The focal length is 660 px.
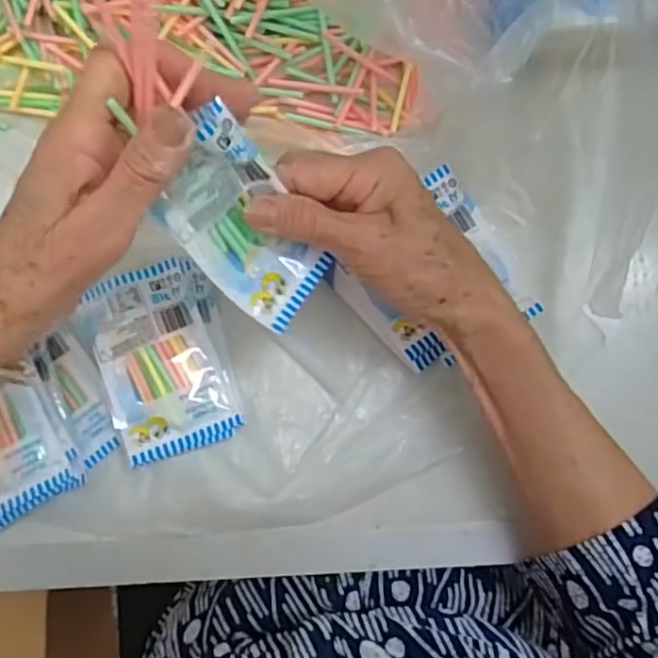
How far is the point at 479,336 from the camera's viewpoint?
31.4cm

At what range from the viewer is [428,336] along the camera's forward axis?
37.8cm

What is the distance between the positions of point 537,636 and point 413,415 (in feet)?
0.498

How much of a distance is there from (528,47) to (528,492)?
0.229 metres

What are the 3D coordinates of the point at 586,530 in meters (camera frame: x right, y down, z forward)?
(0.122, 0.095, 0.312)

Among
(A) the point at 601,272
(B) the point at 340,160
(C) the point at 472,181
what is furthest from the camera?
(C) the point at 472,181

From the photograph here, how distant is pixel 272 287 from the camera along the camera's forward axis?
0.320 m

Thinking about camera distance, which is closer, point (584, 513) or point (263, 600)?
point (584, 513)

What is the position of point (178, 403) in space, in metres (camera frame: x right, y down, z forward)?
(-0.085, 0.042, 0.373)

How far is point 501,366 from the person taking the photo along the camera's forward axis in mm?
317

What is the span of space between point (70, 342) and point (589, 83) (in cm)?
33.2

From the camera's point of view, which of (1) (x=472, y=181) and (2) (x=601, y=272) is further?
(1) (x=472, y=181)

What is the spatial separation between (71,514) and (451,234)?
27.0 cm

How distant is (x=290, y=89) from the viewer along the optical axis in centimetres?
40.8

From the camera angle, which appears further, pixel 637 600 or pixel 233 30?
pixel 233 30

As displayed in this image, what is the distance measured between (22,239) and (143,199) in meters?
0.048

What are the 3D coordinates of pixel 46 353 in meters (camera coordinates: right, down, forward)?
(-0.167, 0.015, 0.392)

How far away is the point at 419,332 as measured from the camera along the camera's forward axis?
37.9 cm

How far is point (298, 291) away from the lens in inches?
12.79

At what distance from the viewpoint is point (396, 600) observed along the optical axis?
0.385 metres

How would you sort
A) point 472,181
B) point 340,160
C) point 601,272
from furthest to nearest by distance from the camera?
point 472,181
point 601,272
point 340,160

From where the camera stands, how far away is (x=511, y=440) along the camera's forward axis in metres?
0.328

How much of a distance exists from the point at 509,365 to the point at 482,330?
0.022 metres
